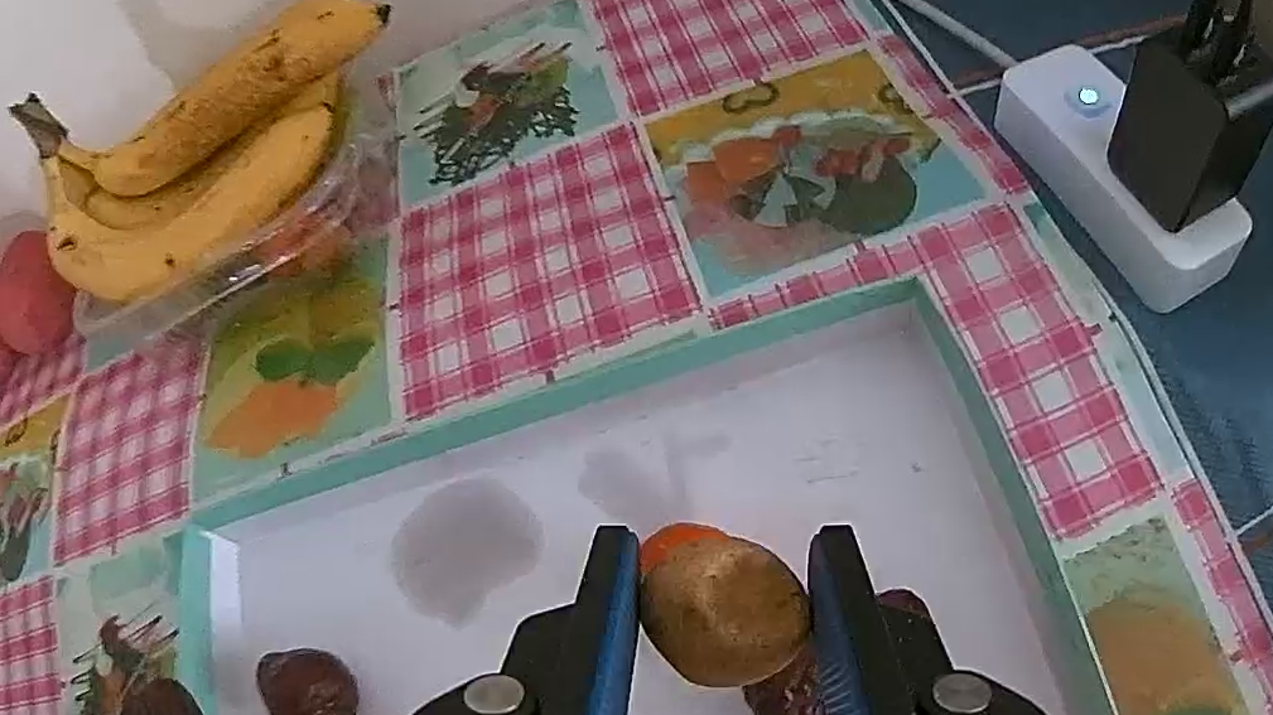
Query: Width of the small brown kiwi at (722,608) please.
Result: My estimate is 2.3 centimeters.
